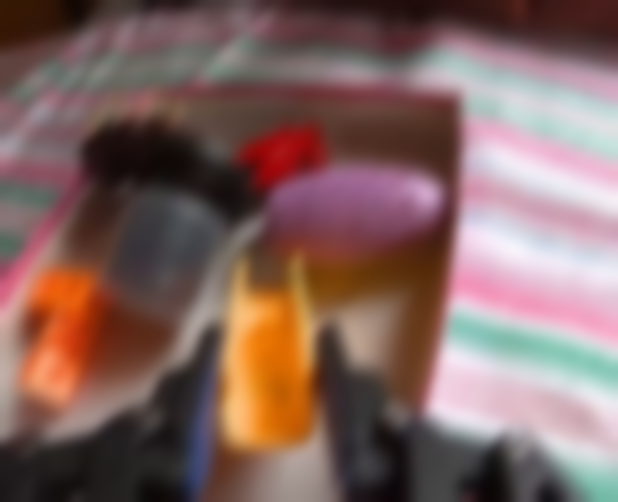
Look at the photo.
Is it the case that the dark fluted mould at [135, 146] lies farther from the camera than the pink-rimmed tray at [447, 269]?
yes
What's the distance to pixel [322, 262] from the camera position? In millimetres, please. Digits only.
160
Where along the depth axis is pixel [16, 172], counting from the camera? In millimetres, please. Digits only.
282
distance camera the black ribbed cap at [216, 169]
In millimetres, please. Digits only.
156
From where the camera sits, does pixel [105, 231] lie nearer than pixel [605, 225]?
no
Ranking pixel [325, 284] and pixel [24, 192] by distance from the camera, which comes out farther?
pixel [24, 192]
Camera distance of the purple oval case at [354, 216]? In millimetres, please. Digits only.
152
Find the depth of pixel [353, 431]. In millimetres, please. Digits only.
79
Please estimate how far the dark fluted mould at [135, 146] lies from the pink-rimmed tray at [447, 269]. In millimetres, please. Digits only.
138
